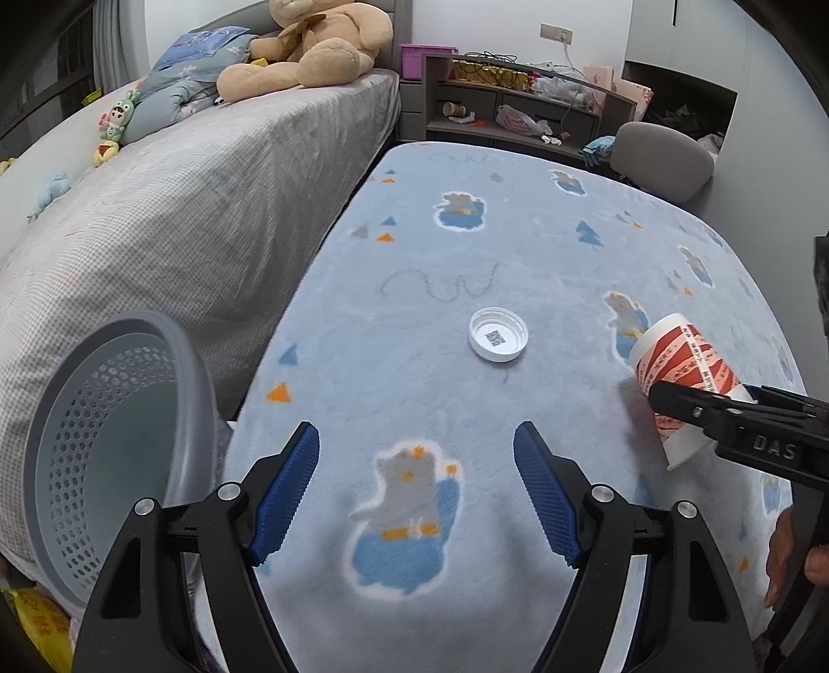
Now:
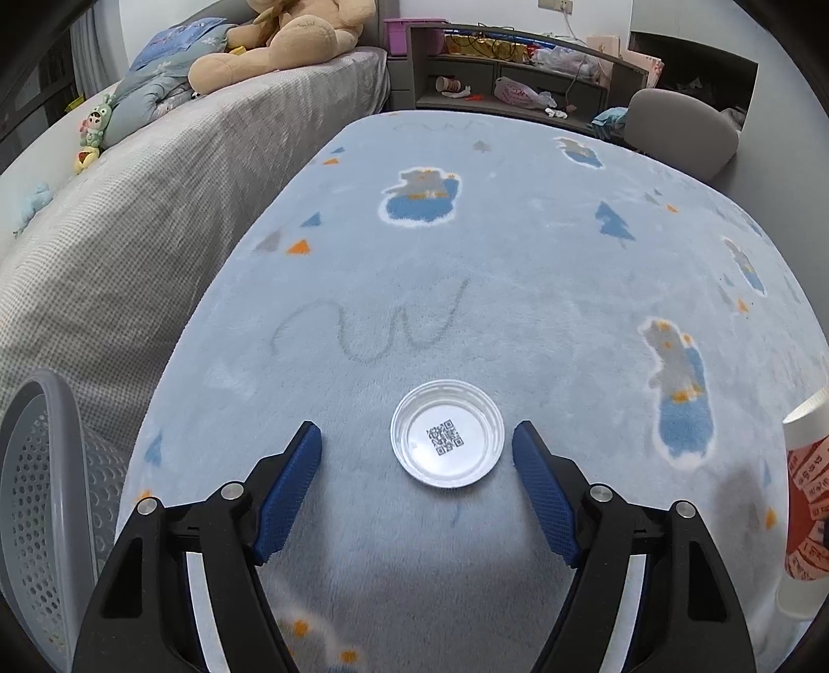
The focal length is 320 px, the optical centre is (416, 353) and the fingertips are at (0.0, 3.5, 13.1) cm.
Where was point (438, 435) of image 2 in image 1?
[491, 337]
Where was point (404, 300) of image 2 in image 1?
[462, 272]
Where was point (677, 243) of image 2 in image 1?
[637, 249]
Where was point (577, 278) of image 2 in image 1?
[563, 267]
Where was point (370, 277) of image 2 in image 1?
[438, 258]
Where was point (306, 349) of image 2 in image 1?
[407, 294]
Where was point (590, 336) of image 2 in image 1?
[571, 297]
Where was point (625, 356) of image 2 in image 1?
[593, 309]
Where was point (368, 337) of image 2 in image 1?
[444, 290]
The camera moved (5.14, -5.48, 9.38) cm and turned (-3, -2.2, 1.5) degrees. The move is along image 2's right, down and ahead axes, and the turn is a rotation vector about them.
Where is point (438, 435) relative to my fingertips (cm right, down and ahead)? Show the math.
In image 1: (491, 337)
Lens distortion: small
Corrected for the turn = (491, 337) rotated by (3, 2.2, -1.5) degrees = (504, 318)
Disparity in y = 318 - 435 = -117 px
Pixels from centre = 318 - 353 = -35 px
Depth = (focal length * move down - pixels from centre * move ahead) / disparity = (320 * (-5.48) - (-35) * 9.38) / (-117) = (-1753.6 - (-328.3)) / (-117) = -1425.3 / (-117) = 12.2 cm
Right of the camera = (x - centre x) * depth / focal length = (438 - 416) * 12.2 / 320 = 0.8 cm
Down from the camera = (y - centre y) * depth / focal length = (435 - 353) * 12.2 / 320 = 3.1 cm
Offset = (right, down, depth) - fingertips = (0.8, 3.1, 12.2) - (0.0, 3.5, 13.1) = (0.8, -0.4, -0.9) cm
Between the fingers? yes
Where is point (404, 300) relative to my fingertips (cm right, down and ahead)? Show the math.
In image 1: (462, 272)
Lens distortion: small
Corrected for the turn = (462, 272) rotated by (3, 2.2, -1.5) degrees = (473, 252)
Disparity in x = 473 - 404 = 69 px
Pixels from centre = 473 - 416 = 57 px
Depth = (focal length * move right - pixels from centre * move ahead) / disparity = (320 * 5.14 - 57 * 9.38) / 69 = (1644.8 - 534.66) / 69 = 1110.14 / 69 = 16.1 cm
Right of the camera = (x - centre x) * depth / focal length = (404 - 416) * 16.1 / 320 = -0.6 cm
Down from the camera = (y - centre y) * depth / focal length = (300 - 353) * 16.1 / 320 = -2.7 cm
Offset = (right, down, depth) - fingertips = (-0.6, -2.7, 16.1) - (0.0, 3.5, 13.1) = (-0.6, -6.2, 3.0) cm
Between the fingers? no
